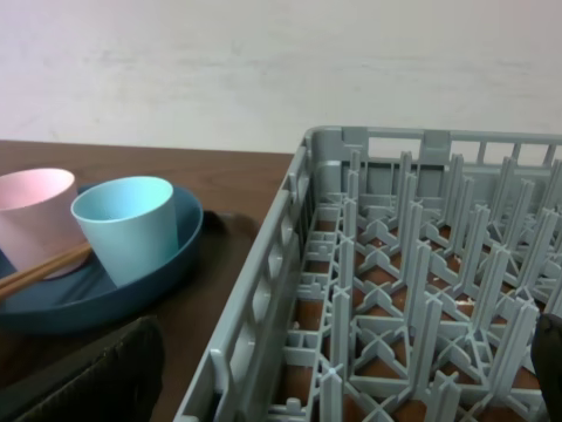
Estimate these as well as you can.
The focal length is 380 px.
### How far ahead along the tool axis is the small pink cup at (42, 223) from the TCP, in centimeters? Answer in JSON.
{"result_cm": 20.6}

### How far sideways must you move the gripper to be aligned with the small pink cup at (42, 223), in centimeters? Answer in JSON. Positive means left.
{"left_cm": 24.8}

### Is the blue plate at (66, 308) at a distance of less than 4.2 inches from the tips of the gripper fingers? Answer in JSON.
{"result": false}

